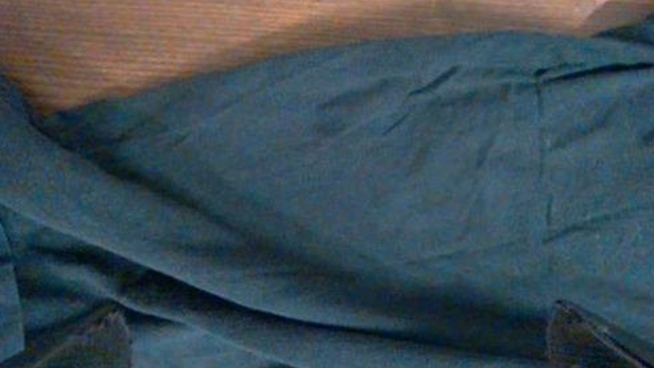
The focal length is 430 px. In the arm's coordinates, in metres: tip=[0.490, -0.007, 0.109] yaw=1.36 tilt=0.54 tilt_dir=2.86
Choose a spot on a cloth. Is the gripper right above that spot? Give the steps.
Cloth: at (335, 208)
Going straight down, the gripper lands at: (327, 262)
Gap right in the image ~ 0.003 m
Gap up in the image ~ 0.026 m
Image right, in the arm's axes = (cos(yaw), sin(yaw)) = (cos(1.36), sin(1.36)) = (0.209, 0.978)
Image up, in the arm's axes = (-sin(yaw), cos(yaw)) = (-0.978, 0.209)
Move = gap right * image right + gap up * image up = 0.003 * (0.209, 0.978) + 0.026 * (-0.978, 0.209) = (-0.025, 0.008) m
Target = tip + move = (0.490, -0.007) + (-0.025, 0.008) = (0.465, 0.001) m
Length of the move = sqrt((-0.025)**2 + 0.008**2) = 0.026 m
Lined up (within 0.02 m)? 0.026 >= 0.02, so no
